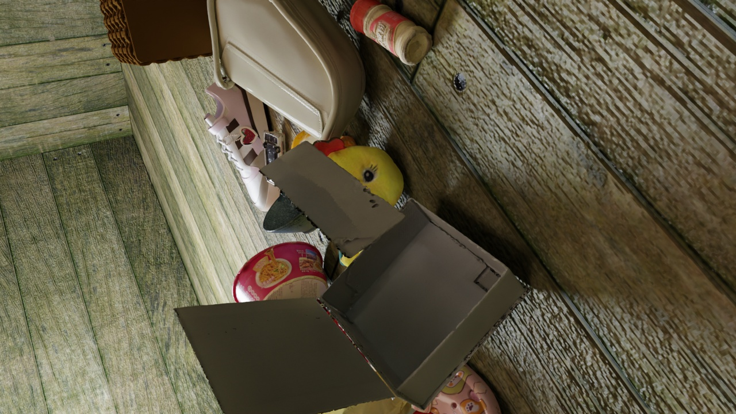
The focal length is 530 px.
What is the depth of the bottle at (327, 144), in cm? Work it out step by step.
Edge pixels: (293, 139), (355, 145)
True size across the view ≈ 9.2 cm
Size in the image = √((355 - 293)² + (145 - 139)²) = 62 px
Depth = focal length × true size / size in the image = 530 × 9.2 / 62 = 78.6 cm
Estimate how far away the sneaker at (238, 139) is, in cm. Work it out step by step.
Edge pixels: (210, 85), (278, 196)
True size across the view ≈ 26.3 cm
Size in the image = √((278 - 210)² + (196 - 85)²) = 130 px
Depth = focal length × true size / size in the image = 530 × 26.3 / 130 = 107.2 cm
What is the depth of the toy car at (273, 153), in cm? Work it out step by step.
Edge pixels: (272, 131), (274, 186)
True size across the view ≈ 10.5 cm
Size in the image = √((274 - 272)² + (186 - 131)²) = 55 px
Depth = focal length × true size / size in the image = 530 × 10.5 / 55 = 101.2 cm
